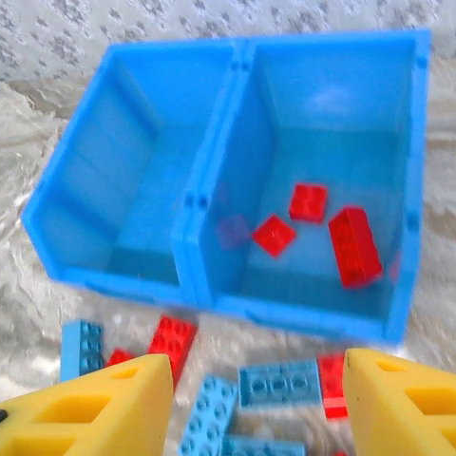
the light blue lego located at (x=212, y=410) horizontal side vs hand = left
end effector approach distance the red lego located at (x=358, y=261) = 20 cm
lateral gap from the jaws to the red lego located at (x=358, y=261) = 9 cm to the right
claw tip to the glossy red studded brick located at (x=274, y=235) distance = 26 cm
required lateral move for the bright blue two-compartment plastic bin located at (x=191, y=138) = left
gripper advance to level with the bright blue two-compartment plastic bin located at (x=191, y=138) = 38 cm
